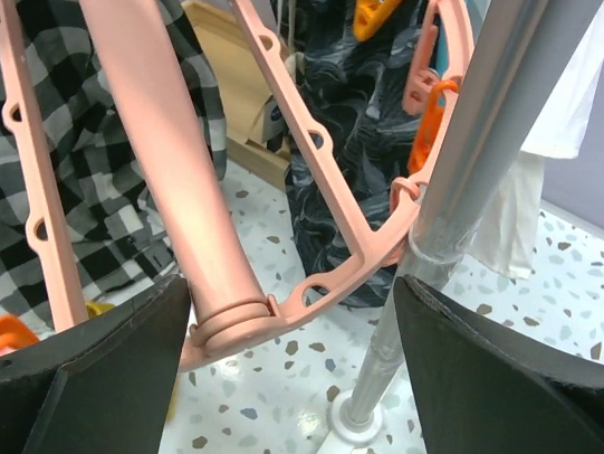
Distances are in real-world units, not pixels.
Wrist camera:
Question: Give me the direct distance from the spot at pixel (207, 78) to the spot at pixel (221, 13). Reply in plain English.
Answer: Close to 37.6 cm.

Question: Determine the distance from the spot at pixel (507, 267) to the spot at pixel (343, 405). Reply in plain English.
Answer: About 24.6 cm, straight-line.

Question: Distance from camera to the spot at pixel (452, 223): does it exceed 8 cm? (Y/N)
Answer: Y

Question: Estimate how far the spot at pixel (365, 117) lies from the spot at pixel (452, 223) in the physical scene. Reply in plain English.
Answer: About 17.4 cm apart.

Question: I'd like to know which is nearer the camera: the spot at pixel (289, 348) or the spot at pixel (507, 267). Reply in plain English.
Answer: The spot at pixel (507, 267).

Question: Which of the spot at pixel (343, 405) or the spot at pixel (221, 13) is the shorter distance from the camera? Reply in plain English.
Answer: I'd say the spot at pixel (343, 405).

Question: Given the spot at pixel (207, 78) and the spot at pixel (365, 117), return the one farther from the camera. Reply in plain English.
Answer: The spot at pixel (207, 78) is deeper.

